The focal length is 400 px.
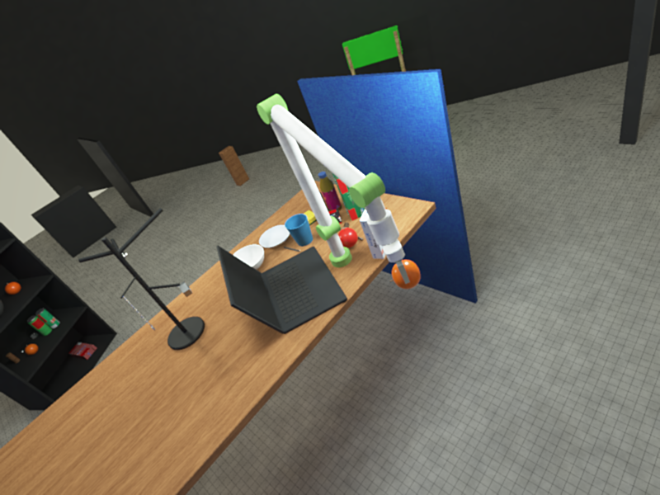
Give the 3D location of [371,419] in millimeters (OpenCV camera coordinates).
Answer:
(171, 707, 1657)

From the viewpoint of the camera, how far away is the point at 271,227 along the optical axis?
1694mm

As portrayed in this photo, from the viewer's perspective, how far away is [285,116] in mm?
1023

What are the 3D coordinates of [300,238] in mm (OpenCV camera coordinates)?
(-108, -32, 1483)

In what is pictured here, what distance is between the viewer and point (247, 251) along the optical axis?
155.4 centimetres

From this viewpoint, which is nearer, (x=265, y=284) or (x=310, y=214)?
(x=265, y=284)

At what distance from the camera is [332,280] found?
1.301 metres

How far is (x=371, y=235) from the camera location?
1.259m

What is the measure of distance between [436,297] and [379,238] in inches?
47.08

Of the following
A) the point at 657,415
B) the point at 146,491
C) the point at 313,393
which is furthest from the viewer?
the point at 313,393

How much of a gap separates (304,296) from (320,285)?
0.214 feet

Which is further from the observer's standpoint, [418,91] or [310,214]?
[310,214]

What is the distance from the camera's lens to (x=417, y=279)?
998 mm

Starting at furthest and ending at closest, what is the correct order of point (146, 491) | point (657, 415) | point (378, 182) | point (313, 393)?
point (313, 393), point (657, 415), point (146, 491), point (378, 182)

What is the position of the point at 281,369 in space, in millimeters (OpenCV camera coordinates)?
(-133, 336, 1112)

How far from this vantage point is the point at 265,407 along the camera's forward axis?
1.868m

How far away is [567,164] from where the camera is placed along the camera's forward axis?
246.1 cm

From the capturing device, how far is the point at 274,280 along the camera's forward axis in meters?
1.398

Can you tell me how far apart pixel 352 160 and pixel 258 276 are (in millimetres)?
734

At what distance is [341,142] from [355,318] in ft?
2.928

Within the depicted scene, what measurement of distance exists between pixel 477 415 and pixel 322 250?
862 millimetres

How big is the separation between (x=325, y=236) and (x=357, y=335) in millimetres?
897
